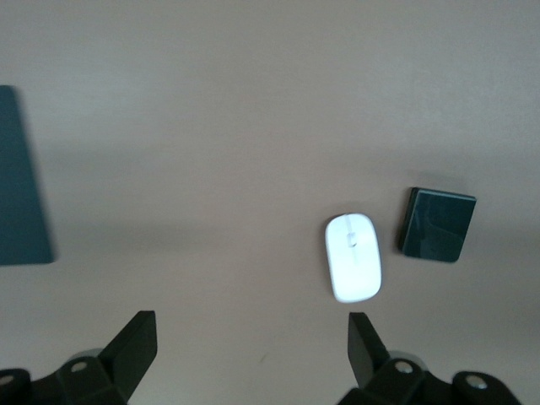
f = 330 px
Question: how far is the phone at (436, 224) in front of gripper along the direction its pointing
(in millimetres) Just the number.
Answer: 220

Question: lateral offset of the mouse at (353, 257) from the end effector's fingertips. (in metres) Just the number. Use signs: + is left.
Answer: -0.103

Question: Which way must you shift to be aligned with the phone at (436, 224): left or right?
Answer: right

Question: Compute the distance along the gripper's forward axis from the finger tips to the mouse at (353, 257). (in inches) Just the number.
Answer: 8.4

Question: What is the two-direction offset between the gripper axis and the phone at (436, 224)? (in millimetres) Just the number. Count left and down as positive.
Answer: -202, -22

